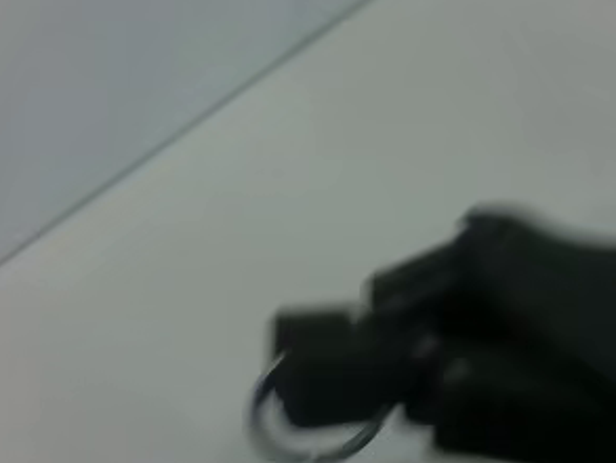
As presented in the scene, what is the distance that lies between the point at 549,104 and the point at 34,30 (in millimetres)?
294

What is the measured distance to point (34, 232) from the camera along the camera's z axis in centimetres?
54.2

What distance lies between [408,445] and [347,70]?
239mm

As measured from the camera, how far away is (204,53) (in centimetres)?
58.8

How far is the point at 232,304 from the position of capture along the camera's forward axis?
53.4cm

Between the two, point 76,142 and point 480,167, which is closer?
point 76,142

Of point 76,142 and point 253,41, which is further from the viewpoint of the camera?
point 253,41

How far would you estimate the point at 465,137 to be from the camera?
0.634 meters

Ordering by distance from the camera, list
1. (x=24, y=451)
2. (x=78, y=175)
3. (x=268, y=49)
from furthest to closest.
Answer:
1. (x=268, y=49)
2. (x=78, y=175)
3. (x=24, y=451)

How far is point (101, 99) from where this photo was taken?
0.534 m

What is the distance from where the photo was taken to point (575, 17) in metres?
0.724

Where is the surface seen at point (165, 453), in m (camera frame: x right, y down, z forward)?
(-0.053, 0.083, 0.475)

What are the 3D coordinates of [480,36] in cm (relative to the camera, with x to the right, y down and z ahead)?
(9.4, -10.6, 70.0)

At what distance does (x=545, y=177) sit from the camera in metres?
0.618

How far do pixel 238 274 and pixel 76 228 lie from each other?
0.243 ft

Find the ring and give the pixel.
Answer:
(310, 421)

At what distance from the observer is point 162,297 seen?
532 millimetres

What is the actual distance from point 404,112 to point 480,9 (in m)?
0.111
